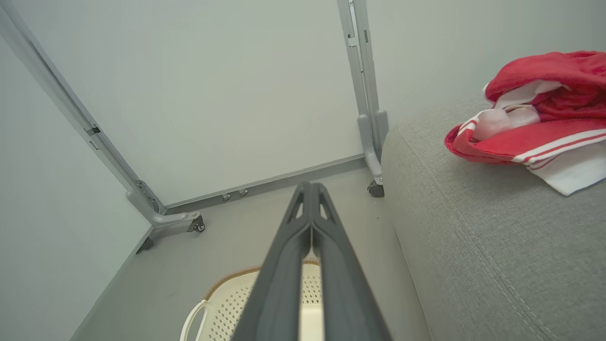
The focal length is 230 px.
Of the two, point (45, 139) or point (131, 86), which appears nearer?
point (45, 139)

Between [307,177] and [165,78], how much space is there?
2.099 ft

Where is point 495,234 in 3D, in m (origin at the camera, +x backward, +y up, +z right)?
(-0.227, -0.065, 0.197)

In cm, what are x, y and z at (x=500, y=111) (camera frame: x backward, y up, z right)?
(-26.0, 6.9, 23.2)

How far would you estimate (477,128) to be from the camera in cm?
25.5

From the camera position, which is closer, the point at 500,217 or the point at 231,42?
the point at 500,217

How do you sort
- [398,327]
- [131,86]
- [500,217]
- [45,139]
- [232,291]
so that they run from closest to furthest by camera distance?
1. [500,217]
2. [398,327]
3. [232,291]
4. [45,139]
5. [131,86]

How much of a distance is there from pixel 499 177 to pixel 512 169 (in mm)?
17

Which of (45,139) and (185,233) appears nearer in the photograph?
(45,139)

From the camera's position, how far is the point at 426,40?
2.336 feet

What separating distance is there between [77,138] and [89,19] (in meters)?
0.375

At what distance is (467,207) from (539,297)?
0.356ft

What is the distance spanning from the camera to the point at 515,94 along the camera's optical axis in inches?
10.37

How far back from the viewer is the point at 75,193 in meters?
0.688

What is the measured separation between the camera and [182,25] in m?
0.694

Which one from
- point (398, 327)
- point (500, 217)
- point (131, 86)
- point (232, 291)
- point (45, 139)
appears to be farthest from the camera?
point (131, 86)

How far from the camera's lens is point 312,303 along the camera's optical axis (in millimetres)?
521

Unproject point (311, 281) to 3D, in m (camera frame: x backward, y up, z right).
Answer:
(-0.499, -0.240, 0.022)

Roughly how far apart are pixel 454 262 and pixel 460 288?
26 millimetres

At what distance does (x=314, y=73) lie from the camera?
772 mm

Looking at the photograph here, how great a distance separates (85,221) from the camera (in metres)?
0.699

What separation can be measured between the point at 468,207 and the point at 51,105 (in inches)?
42.58

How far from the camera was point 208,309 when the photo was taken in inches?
18.84
